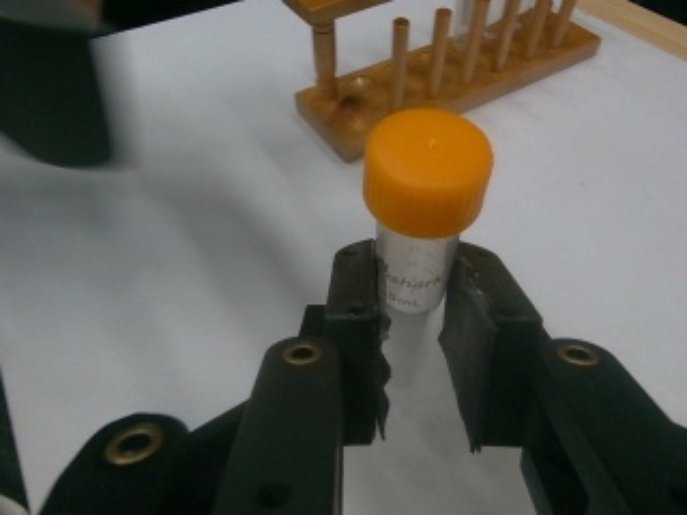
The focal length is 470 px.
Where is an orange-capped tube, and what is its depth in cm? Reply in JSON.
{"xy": [428, 155], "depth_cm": 5.9}
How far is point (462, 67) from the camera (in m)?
0.314
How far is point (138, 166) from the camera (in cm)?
29.7
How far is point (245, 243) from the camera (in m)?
0.258
